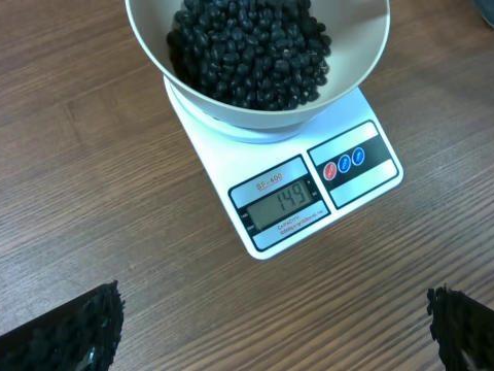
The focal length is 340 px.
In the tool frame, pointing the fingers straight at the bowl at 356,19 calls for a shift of 5.4 cm right and 7.5 cm up.
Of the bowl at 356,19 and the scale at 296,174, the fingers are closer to the scale.
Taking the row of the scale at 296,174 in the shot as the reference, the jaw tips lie below it.
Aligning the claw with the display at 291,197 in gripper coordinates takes 0.5 cm right and 5.5 cm down.
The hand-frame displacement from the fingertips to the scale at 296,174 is 0.9 cm right, 4.0 cm down and 18.0 cm forward.
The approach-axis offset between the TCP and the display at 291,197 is 16.9 cm.
